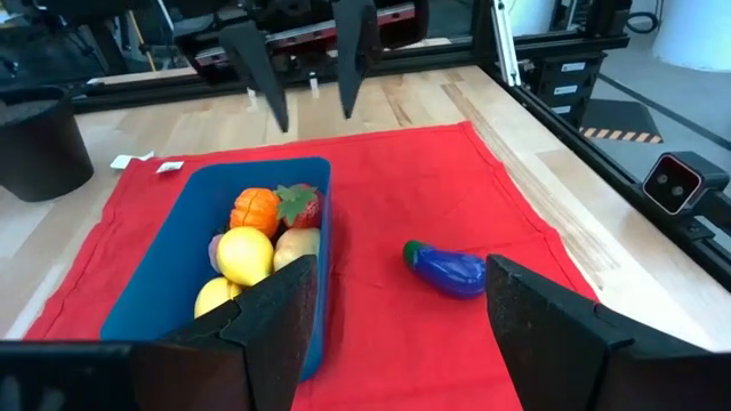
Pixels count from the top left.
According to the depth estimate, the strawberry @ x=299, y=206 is 30 cm from the camera.
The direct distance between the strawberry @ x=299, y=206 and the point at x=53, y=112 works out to 32 cm.
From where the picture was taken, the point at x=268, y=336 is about 7 cm away.
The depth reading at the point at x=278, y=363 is 7 cm.
